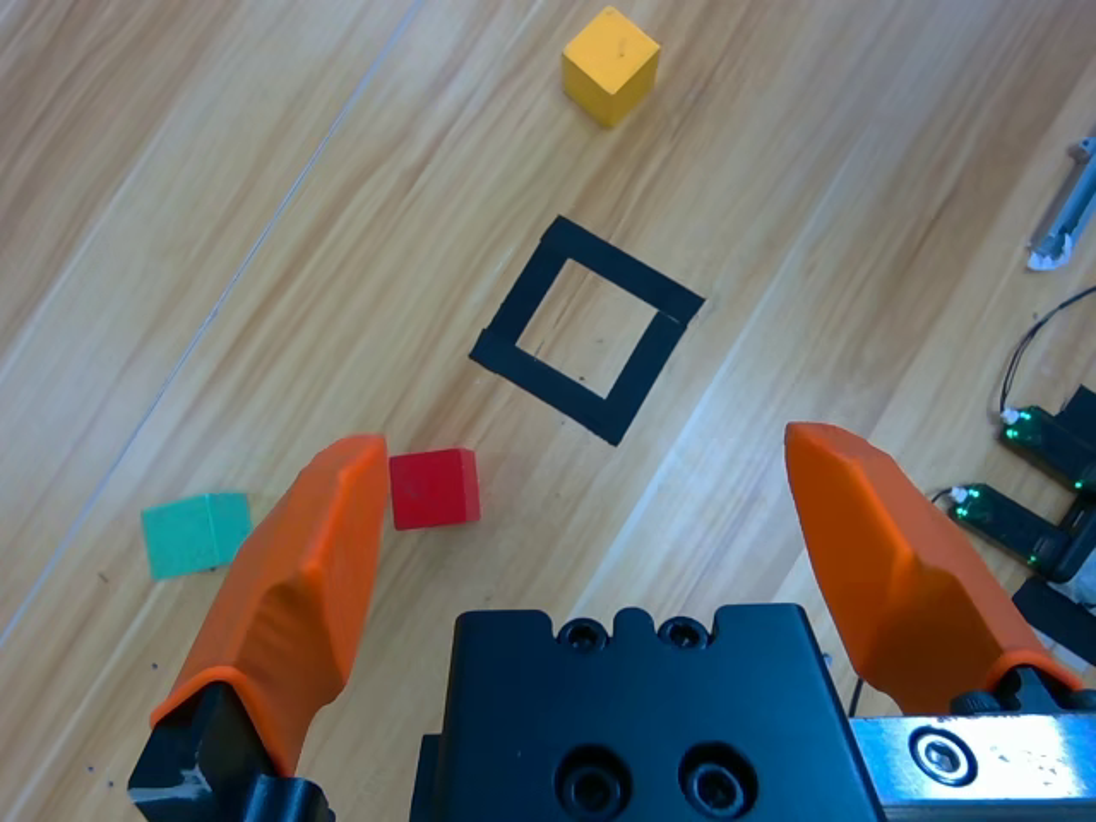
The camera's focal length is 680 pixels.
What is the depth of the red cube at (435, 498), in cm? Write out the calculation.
Actual size ≈ 3.9 cm
Endpoints: (430, 452), (438, 526)
Apparent size = √((438 - 430)² + (526 - 452)²) = 74 px
Depth = focal length × actual size / apparent size = 680 × 3.9 / 74 = 35.8 cm
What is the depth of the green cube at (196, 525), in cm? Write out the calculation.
Actual size ≈ 4.1 cm
Endpoints: (191, 497), (205, 571)
Apparent size = √((205 - 191)² + (571 - 497)²) = 75 px
Depth = focal length × actual size / apparent size = 680 × 4.1 / 75 = 37.2 cm
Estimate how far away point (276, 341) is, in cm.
41.5
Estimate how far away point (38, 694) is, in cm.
40.4
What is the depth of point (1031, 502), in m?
0.370
